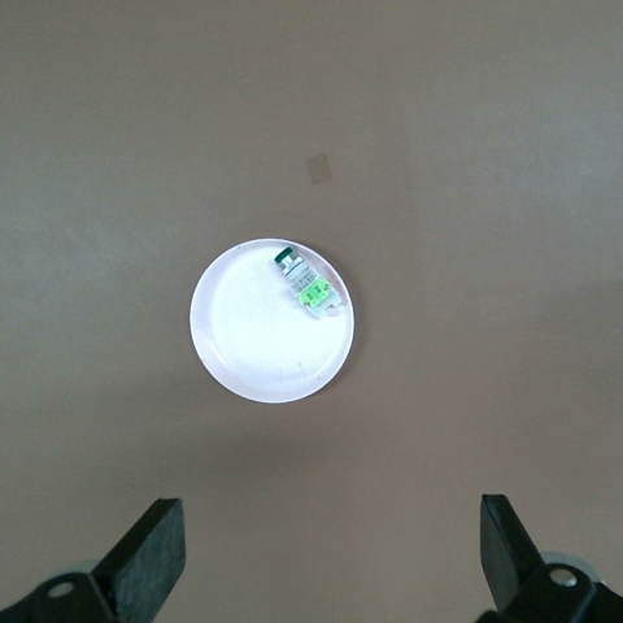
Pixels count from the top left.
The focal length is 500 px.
1. Must the end effector translate rightward to align with the white plate at pixel (261, 344)? Reply YES or NO.
NO
2. Say the depth of the white plate at pixel (261, 344). I need it in m. Digits only.
0.581
